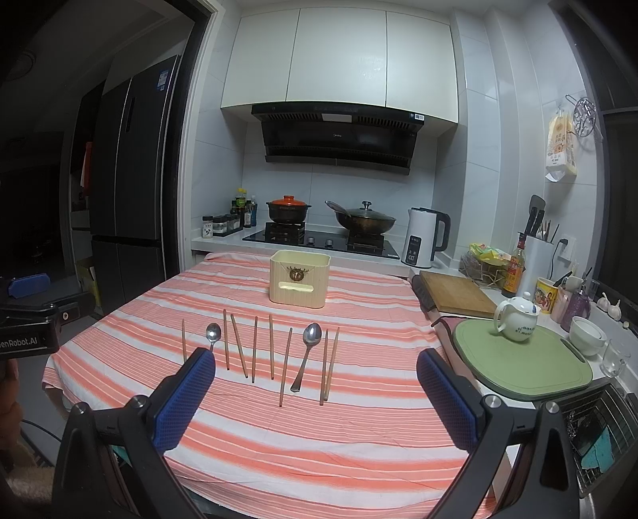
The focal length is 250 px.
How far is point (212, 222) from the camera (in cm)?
114.1
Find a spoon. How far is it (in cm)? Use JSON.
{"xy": [311, 335], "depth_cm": 52.5}
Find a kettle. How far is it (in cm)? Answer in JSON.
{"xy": [419, 247], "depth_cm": 93.3}
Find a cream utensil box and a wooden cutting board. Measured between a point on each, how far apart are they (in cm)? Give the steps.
Cream utensil box: at (300, 274), depth ≈ 65.6 cm
Wooden cutting board: at (455, 294), depth ≈ 64.2 cm
Difference across the image ≈ 46.0 cm
Depth difference = 65.6 − 64.2 = 1.4 cm
Straight-line distance = √(difference across the image² + depth difference²) = √(46.0² + 1.4²) = 46.0 cm
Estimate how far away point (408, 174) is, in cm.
136.2
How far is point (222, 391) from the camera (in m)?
0.355
